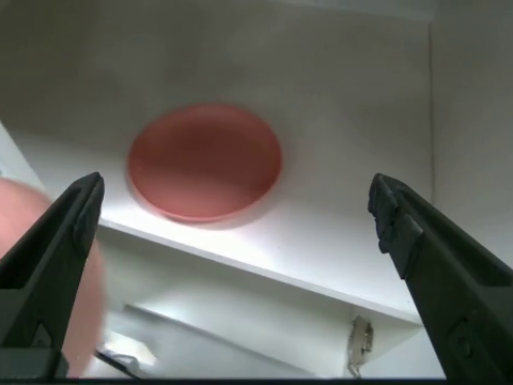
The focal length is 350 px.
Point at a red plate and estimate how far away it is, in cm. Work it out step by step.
Position in the image: (205, 159)
Endpoints: (139, 194), (270, 128)
Size in the image = sqrt((270 - 139)^2 + (194 - 128)^2) = 147 px
True size: about 15.6 cm
Distance from the camera = focal length * true size / size in the image = 350 * 15.6 / 147 = 37.1 cm
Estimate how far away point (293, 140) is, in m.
0.39
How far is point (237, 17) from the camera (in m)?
0.52
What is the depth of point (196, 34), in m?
0.51
